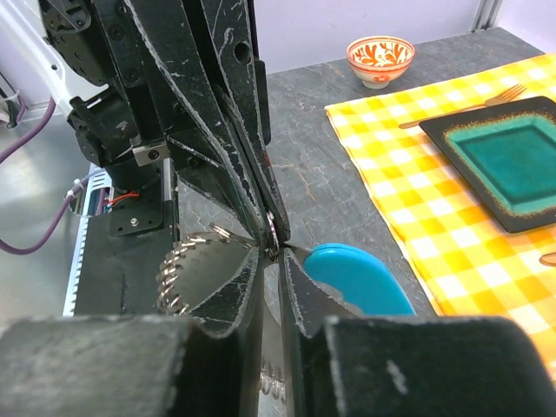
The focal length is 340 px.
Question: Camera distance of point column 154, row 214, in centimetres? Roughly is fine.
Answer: 45

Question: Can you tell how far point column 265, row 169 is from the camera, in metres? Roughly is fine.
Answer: 0.14

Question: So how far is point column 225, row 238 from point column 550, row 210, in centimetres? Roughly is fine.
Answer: 40

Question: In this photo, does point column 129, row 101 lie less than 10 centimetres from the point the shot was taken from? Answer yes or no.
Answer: no

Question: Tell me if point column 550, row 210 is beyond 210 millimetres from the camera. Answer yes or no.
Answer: yes

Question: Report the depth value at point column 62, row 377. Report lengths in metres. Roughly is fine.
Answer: 0.03

